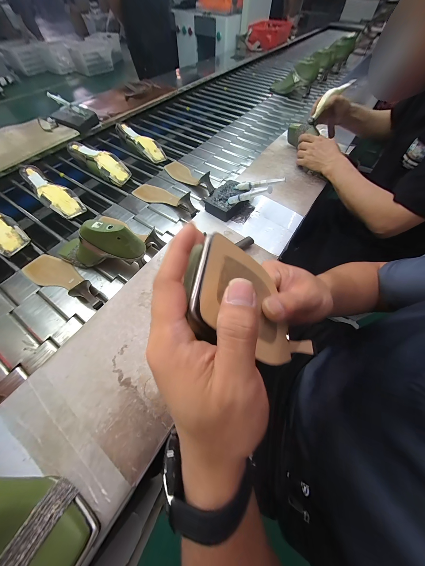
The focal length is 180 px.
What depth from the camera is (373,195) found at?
48.3 cm

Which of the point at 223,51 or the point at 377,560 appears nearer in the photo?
the point at 377,560

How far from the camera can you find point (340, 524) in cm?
19.9

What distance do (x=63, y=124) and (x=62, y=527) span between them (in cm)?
118.7

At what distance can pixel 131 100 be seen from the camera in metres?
0.935

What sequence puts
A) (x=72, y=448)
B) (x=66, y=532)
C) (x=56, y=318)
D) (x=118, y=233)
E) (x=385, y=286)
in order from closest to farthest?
(x=66, y=532), (x=72, y=448), (x=385, y=286), (x=118, y=233), (x=56, y=318)

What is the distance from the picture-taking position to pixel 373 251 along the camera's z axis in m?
0.697

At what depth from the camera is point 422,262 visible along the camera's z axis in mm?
275

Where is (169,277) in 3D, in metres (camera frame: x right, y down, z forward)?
(-0.026, -0.004, 0.112)

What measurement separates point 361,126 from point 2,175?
1331mm

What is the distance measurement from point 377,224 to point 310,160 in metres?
0.285

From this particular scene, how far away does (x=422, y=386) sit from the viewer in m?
0.175

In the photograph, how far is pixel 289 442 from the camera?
325 mm

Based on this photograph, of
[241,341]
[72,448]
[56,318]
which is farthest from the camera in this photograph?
[56,318]

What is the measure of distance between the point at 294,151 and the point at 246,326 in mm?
825

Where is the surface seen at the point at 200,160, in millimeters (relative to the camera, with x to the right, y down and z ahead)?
(-49, -504, 757)

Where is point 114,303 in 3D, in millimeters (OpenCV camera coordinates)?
(-204, 44, 383)

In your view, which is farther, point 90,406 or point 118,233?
point 118,233

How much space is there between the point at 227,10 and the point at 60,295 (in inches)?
106.78

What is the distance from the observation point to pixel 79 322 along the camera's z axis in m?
0.418

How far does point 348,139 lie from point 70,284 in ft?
3.631

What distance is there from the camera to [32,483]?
0.229 metres
